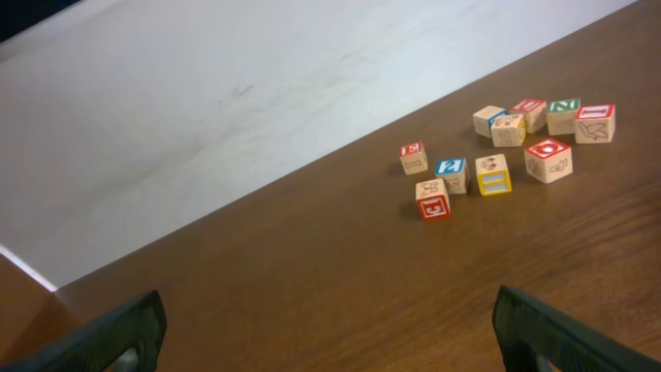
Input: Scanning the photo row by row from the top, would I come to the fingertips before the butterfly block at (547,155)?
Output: No.
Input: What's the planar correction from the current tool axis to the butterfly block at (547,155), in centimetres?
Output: Right: 21.3 cm; down: 4.5 cm.
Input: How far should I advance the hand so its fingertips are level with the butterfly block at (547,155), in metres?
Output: 0.238 m.
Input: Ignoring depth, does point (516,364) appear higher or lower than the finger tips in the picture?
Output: Lower.
